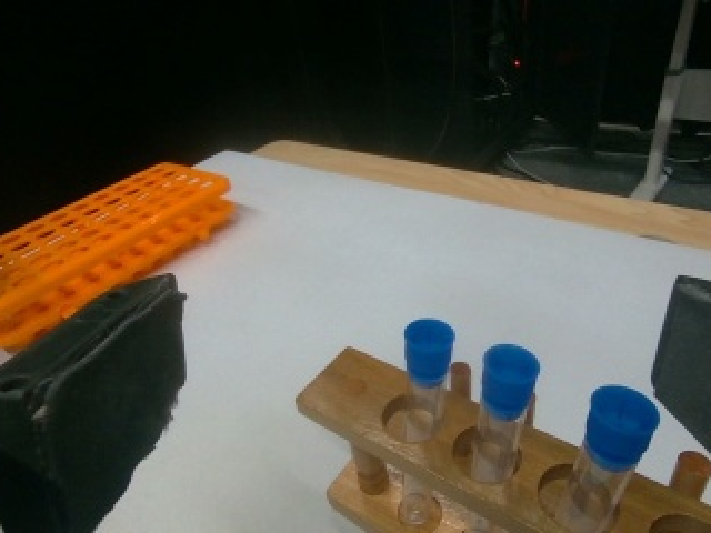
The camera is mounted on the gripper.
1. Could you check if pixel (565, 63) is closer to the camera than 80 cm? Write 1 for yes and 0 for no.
0
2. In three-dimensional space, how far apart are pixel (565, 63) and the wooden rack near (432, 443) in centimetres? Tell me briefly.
The distance is about 183.3 cm.
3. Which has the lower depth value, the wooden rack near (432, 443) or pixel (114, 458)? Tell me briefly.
It looks like pixel (114, 458) is nearer.
